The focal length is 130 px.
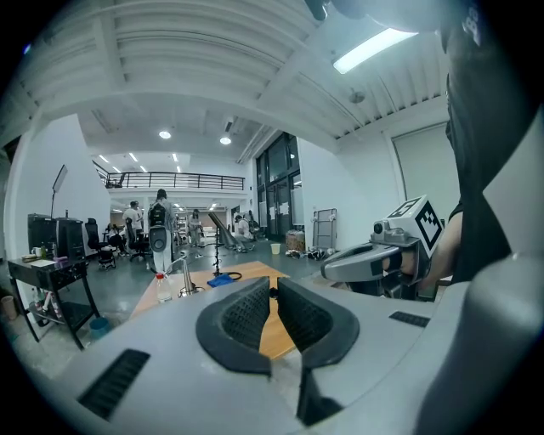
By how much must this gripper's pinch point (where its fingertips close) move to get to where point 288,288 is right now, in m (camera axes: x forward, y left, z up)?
(-0.022, -0.004, -0.001)

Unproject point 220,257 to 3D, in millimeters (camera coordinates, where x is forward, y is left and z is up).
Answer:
(3074, 1328, -1073)

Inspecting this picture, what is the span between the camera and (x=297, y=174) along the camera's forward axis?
4106 mm

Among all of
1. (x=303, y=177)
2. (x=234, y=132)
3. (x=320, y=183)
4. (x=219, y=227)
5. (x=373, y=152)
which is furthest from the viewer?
(x=234, y=132)

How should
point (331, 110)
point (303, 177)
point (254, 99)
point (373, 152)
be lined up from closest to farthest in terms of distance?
point (254, 99)
point (331, 110)
point (373, 152)
point (303, 177)

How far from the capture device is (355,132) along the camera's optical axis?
2.086 meters

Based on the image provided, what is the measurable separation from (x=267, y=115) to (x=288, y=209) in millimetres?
3166

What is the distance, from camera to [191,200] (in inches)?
211.83

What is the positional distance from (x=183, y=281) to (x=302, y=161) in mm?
3705

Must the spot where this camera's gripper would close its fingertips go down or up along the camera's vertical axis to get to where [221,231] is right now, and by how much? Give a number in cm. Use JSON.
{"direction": "down", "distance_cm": 6.4}

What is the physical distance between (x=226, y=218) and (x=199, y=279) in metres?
6.076

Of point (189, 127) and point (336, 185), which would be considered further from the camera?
point (189, 127)

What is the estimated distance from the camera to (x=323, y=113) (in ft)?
5.645

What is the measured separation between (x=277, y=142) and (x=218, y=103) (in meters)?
4.051

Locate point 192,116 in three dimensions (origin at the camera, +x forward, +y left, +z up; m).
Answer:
(3.273, 2.700, 3.372)

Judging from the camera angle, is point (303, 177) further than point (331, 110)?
Yes

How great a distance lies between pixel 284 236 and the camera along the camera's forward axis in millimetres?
4580

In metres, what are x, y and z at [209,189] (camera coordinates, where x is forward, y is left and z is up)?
(5.586, 2.937, 1.233)

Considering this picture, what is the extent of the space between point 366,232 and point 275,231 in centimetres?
335.1

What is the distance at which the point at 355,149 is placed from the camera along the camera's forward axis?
2.214 metres

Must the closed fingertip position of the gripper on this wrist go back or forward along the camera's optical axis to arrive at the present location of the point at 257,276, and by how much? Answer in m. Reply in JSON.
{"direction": "forward", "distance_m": 0.829}

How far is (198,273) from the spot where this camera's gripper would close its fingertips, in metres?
1.161

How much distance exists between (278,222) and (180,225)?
4.176 meters

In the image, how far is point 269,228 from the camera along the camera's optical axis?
210.49 inches

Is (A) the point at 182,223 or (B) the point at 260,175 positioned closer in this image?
(A) the point at 182,223

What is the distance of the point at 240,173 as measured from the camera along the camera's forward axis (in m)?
6.429

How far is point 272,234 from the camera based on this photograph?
5.175 meters
